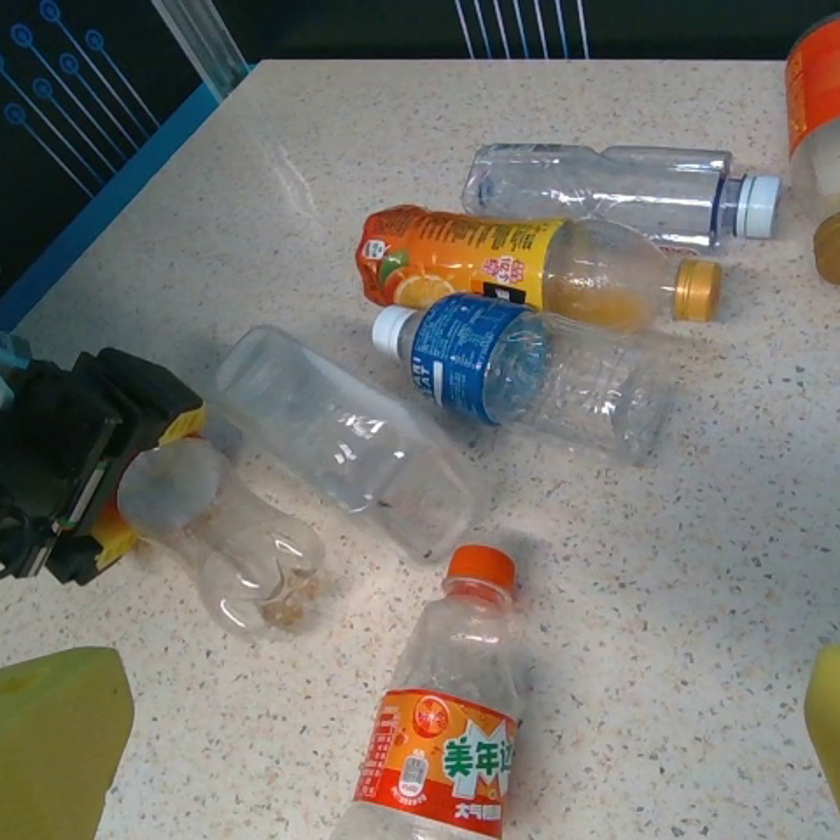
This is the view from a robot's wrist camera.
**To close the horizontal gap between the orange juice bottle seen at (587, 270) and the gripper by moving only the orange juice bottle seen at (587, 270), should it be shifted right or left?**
Left

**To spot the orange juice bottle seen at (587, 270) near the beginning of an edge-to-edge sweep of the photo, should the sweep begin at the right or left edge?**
Right

